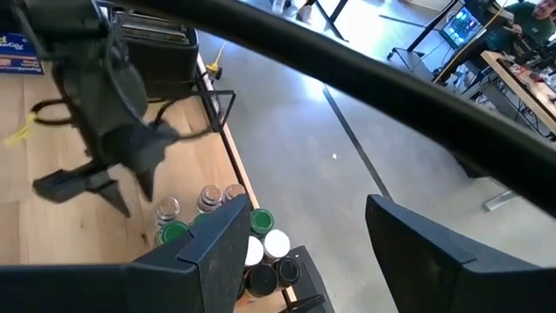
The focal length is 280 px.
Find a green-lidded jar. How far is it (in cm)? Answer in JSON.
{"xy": [261, 216], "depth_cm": 47.3}
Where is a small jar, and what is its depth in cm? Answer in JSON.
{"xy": [209, 201], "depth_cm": 50.6}
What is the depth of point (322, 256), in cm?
155.7
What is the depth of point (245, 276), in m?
0.425
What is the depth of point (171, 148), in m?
0.590
